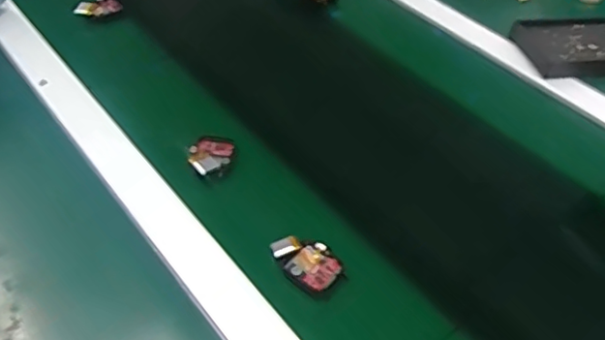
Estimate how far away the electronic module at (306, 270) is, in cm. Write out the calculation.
Endpoints: (280, 238), (332, 290)
Actual size ~ 5.7 cm
Size in the image = sqrt((332 - 280)**2 + (290 - 238)**2) = 74 px
Focal length ~ 600 px
Distance from the camera = focal length * actual size / size in the image = 600 * 5.7 / 74 = 46.2 cm
